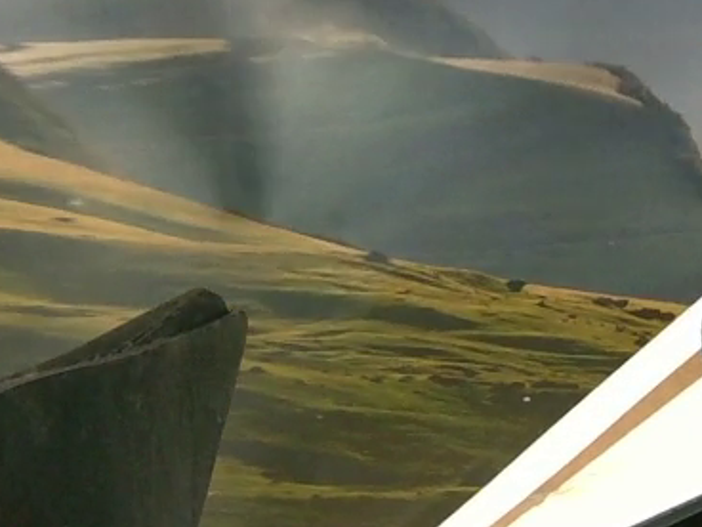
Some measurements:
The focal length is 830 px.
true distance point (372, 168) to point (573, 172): 3.8 cm
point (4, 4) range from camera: 13.1 cm
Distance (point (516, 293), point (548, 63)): 5.8 cm
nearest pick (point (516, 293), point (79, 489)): Point (79, 489)
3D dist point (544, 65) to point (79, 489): 9.2 cm
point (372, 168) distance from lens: 15.3 cm
